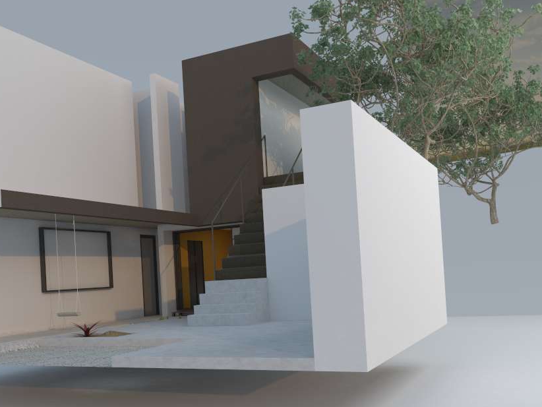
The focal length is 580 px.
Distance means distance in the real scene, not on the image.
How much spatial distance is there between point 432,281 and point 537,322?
307 inches

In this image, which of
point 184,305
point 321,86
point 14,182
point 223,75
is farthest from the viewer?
point 184,305

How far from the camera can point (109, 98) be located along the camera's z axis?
45.8 feet

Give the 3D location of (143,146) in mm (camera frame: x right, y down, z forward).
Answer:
(-3296, -1467, 15315)

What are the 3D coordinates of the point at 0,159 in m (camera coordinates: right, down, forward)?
(-5.00, -0.81, 10.97)

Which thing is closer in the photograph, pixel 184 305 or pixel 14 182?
pixel 14 182

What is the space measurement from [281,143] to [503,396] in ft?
28.3

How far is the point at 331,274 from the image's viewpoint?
510cm

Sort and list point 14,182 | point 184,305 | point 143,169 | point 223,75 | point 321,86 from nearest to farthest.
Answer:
point 14,182 → point 321,86 → point 223,75 → point 184,305 → point 143,169

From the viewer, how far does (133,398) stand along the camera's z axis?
296 inches

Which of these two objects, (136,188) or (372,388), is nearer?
(372,388)

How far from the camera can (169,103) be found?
1469 centimetres

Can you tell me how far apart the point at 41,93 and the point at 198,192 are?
3.74m

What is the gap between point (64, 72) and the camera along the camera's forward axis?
41.9ft

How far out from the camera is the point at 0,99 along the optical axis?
36.6ft

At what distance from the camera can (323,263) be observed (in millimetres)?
5143

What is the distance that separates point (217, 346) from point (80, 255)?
694cm

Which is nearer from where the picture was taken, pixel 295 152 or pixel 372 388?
pixel 372 388

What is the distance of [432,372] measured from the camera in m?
8.12

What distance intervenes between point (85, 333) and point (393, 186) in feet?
17.8

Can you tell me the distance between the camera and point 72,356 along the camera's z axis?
7.22 m

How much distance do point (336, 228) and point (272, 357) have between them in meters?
1.34

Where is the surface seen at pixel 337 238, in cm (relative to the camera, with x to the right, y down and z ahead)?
(58, 31, 511)
